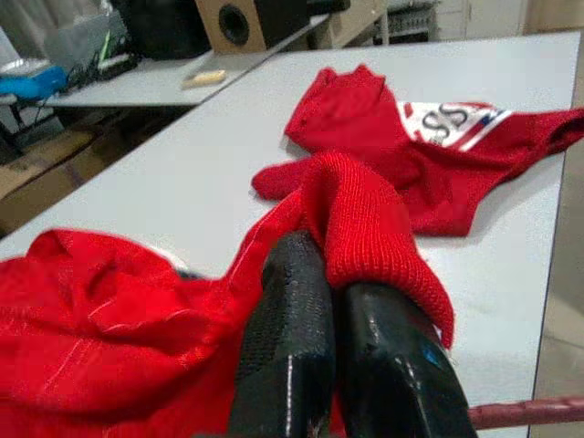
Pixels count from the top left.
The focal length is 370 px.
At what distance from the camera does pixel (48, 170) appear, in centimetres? 117.0 cm
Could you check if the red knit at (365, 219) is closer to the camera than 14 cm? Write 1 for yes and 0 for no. 1
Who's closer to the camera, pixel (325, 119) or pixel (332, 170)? pixel (332, 170)
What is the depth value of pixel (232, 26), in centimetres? 106.9 cm
